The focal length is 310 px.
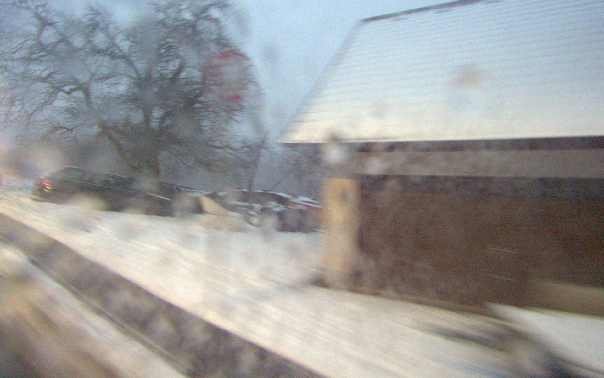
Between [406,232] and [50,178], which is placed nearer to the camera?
[406,232]

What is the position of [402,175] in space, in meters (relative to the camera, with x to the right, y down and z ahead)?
(1.83, -0.39, 5.71)

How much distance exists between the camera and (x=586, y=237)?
464 centimetres

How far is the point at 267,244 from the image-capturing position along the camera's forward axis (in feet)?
28.0

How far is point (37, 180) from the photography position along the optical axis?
10.4m

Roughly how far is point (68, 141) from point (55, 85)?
3.78m

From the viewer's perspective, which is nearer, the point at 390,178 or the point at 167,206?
the point at 390,178

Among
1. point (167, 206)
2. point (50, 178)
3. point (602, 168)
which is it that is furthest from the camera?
point (167, 206)

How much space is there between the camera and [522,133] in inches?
165

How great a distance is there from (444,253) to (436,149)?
5.72 ft

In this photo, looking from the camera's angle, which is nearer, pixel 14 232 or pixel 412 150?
pixel 412 150

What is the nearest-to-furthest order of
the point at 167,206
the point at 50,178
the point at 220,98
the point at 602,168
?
1. the point at 220,98
2. the point at 602,168
3. the point at 50,178
4. the point at 167,206

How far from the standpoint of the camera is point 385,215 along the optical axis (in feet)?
19.4

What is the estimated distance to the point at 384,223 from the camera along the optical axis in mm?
5905

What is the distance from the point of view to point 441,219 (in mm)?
5516

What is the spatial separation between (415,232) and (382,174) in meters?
1.20

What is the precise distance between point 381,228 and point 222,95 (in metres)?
3.82

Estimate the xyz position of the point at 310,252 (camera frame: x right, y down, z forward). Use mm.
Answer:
(210, 1445, 8539)

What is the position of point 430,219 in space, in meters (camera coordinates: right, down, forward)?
(2.28, 0.38, 5.58)

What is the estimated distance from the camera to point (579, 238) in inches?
183

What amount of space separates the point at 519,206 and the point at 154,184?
47.2ft

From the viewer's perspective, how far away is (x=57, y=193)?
9929 millimetres

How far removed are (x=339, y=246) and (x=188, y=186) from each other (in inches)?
602
